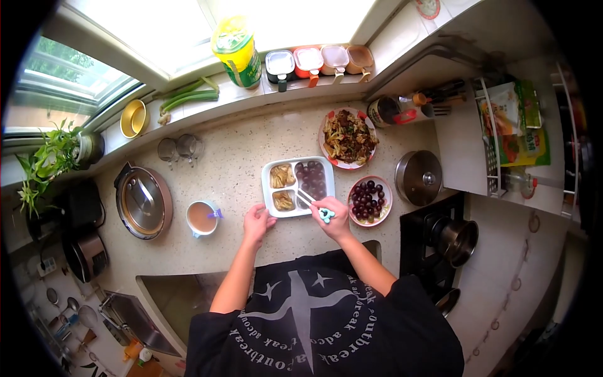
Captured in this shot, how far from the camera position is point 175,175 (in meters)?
0.617

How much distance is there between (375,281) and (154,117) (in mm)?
771

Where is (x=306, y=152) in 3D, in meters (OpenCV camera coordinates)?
(0.035, -0.105, 0.645)

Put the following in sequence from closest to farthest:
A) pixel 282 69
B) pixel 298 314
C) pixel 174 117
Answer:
pixel 298 314 → pixel 282 69 → pixel 174 117

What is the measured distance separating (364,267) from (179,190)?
0.663 m

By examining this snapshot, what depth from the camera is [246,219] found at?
57.9 cm

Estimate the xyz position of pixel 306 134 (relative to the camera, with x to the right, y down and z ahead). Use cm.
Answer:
(3.6, -16.8, 63.4)

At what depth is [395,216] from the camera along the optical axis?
700 mm

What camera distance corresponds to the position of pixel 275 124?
0.621 m

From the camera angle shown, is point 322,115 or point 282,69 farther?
point 322,115

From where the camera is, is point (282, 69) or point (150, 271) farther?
point (150, 271)

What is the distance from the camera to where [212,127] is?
0.596 m

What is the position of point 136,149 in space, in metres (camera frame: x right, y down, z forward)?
(-0.592, -0.129, 0.529)

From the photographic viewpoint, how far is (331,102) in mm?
619

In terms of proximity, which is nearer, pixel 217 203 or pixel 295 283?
pixel 295 283

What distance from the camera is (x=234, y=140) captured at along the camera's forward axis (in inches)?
24.43

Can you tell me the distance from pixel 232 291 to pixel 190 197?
38.4 cm

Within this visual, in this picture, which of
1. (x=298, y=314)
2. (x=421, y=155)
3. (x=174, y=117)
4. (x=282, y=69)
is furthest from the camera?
(x=421, y=155)

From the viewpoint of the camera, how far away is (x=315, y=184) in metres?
0.640

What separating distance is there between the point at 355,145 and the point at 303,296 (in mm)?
475

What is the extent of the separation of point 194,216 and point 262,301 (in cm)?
37.1

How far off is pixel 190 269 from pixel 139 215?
0.305 metres

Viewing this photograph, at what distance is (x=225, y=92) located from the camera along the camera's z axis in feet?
1.523
